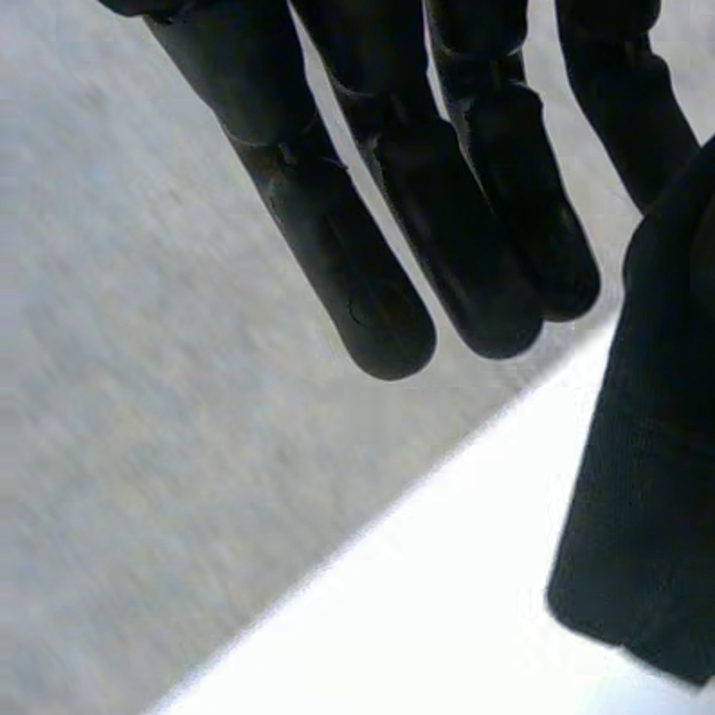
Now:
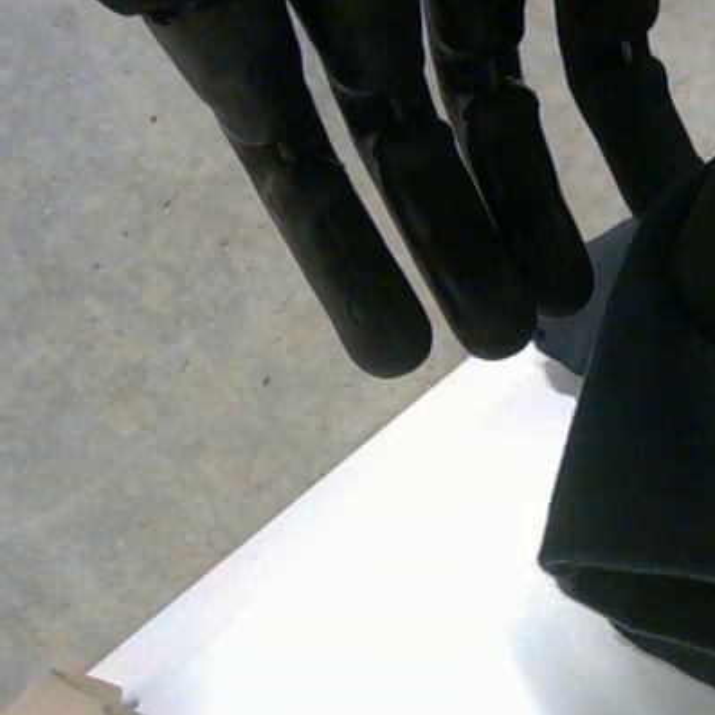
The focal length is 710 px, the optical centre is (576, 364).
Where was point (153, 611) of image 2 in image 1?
[159, 697]
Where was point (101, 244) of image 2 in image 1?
[118, 321]
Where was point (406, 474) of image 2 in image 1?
[432, 561]
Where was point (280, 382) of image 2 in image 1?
[295, 458]
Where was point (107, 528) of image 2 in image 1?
[113, 612]
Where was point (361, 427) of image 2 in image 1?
[375, 502]
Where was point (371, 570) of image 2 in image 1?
[410, 673]
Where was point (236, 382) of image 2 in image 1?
[251, 459]
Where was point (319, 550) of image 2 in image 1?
[345, 642]
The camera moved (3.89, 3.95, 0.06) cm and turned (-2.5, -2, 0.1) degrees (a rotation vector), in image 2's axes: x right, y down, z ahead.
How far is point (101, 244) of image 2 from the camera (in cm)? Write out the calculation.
Same point in image 1: (118, 321)
Lens distortion: small
Corrected for the turn = (118, 321) rotated by (2.5, 2, -0.1) degrees = (151, 292)
Parallax in x = 151 - 101 = 50 px
Pixels from centre = 151 - 576 = -425 px
Depth = (focal length * move right - pixels from centre * move ahead) / parallax = (710 * 3.89 - (-425) * 0.06) / 50 = (2761.9 - (-25.5)) / 50 = 2787.4 / 50 = 55.7 cm
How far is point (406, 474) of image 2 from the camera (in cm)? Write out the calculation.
Same point in image 1: (432, 561)
Lens distortion: small
Corrected for the turn = (432, 561) rotated by (2.5, 2, -0.1) degrees = (459, 527)
Parallax in x = 459 - 406 = 53 px
Pixels from centre = 459 - 576 = -117 px
Depth = (focal length * move right - pixels from centre * move ahead) / parallax = (710 * 3.89 - (-117) * 0.06) / 53 = (2761.9 - (-7.02)) / 53 = 2768.92 / 53 = 52.2 cm
